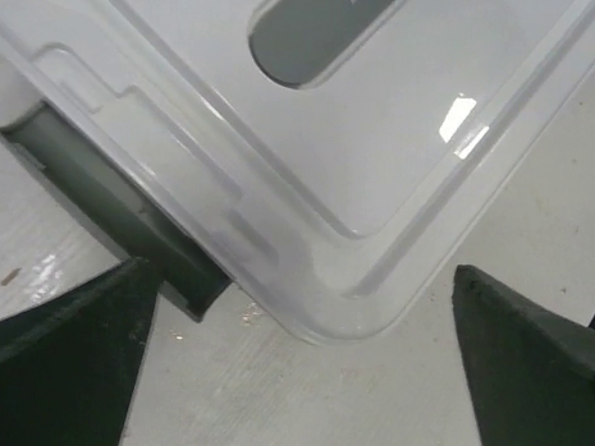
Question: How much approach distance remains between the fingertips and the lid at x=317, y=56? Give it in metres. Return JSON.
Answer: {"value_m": 0.099}

